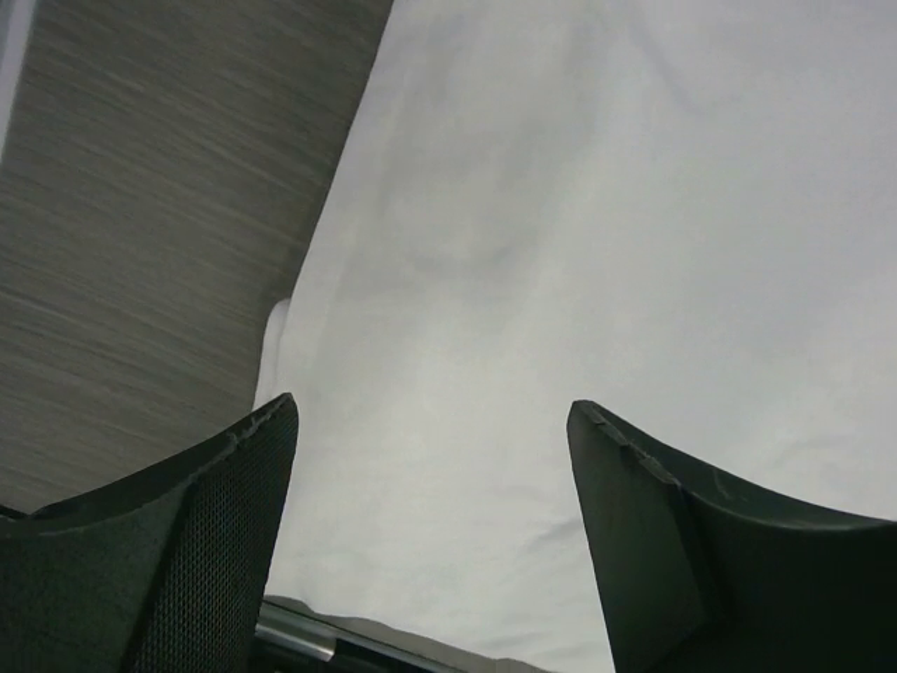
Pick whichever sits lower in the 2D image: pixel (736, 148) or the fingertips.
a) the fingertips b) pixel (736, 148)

a)

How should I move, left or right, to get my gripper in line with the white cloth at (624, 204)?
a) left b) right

b)

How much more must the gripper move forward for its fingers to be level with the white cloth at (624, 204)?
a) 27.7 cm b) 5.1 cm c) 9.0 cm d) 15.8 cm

d)

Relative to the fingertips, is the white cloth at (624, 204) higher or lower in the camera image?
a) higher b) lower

a)

